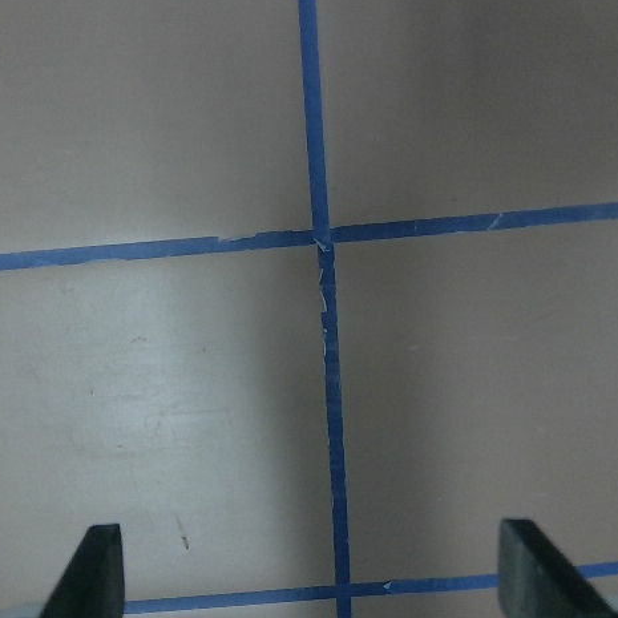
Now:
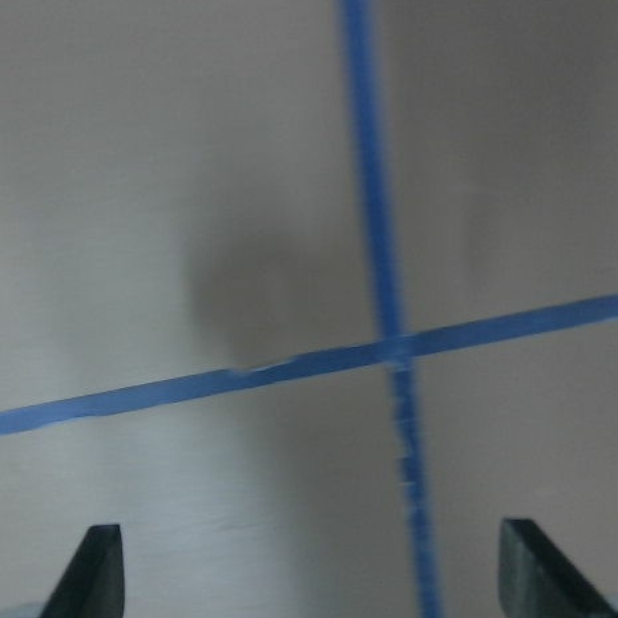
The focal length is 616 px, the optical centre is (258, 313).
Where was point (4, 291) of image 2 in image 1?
[74, 166]
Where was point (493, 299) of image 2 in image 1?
[387, 210]
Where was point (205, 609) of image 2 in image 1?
[176, 409]
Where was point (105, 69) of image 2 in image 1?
[161, 33]
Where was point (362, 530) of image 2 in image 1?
[289, 361]
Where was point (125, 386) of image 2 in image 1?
[144, 240]
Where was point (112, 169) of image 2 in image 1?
[156, 95]
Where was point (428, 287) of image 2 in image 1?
[347, 197]
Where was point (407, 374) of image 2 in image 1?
[328, 253]
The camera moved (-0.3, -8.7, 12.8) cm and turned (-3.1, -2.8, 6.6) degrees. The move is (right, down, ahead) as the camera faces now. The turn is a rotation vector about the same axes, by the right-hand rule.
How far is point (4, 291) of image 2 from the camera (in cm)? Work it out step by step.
Same point in image 1: (74, 166)
Lens distortion: small
Without the rotation = (74, 166) rotated by (3.1, 2.8, -6.6) degrees = (87, 153)
Parallax in y = 153 - 291 = -138 px
Pixels from centre = 153 - 313 = -160 px
Depth = (focal length · move down - pixels from centre · move ahead) / parallax = (616 · (-8.7) - (-160) · 12.8) / (-138) = (-5359.2 - (-2048)) / (-138) = -3311.2 / (-138) = 24.0 cm
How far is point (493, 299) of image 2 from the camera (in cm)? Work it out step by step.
Same point in image 1: (387, 210)
Lens distortion: small
Without the rotation = (387, 210) rotated by (3.1, 2.8, -6.6) degrees = (405, 158)
Parallax in y = 158 - 299 = -141 px
Pixels from centre = 158 - 313 = -155 px
Depth = (focal length · move down - pixels from centre · move ahead) / parallax = (616 · (-8.7) - (-155) · 12.8) / (-141) = (-5359.2 - (-1984)) / (-141) = -3375.2 / (-141) = 23.9 cm
